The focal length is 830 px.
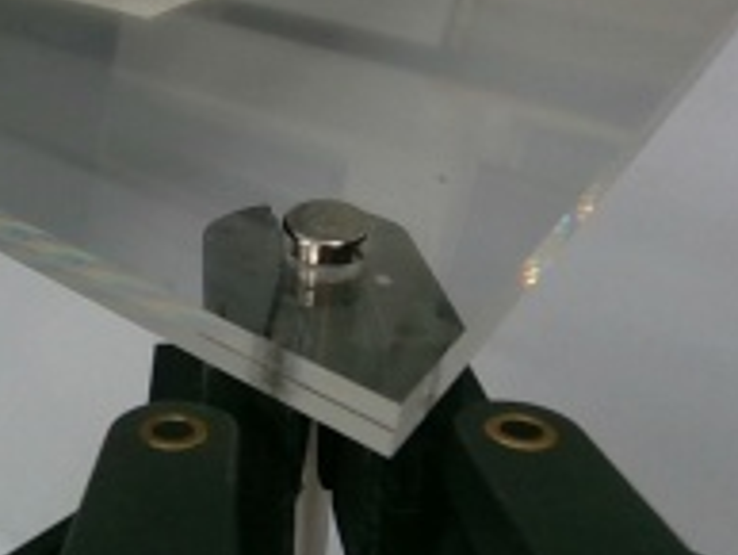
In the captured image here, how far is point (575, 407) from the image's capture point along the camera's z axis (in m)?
0.160

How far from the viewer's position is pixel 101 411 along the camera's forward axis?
0.168 meters

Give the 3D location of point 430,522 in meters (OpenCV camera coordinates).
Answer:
(0.005, 0.022, 0.079)

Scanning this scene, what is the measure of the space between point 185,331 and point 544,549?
0.035 metres

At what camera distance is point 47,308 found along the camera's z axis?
0.184 m

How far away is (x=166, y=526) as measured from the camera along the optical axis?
0.059 m

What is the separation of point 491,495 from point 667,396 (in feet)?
0.340

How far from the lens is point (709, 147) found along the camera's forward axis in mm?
196

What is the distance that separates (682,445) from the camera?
15.5cm

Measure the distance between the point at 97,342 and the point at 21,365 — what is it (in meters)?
0.018

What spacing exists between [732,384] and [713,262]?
0.090 feet

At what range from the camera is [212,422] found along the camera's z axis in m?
0.072

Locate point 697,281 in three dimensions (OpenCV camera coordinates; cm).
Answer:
(6.3, 0.0, 17.5)

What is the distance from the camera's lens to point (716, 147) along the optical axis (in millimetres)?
195

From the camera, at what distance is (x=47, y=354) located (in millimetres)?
176

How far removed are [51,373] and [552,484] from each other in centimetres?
13.4

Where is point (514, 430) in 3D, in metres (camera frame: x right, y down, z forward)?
(0.012, 0.013, 0.076)
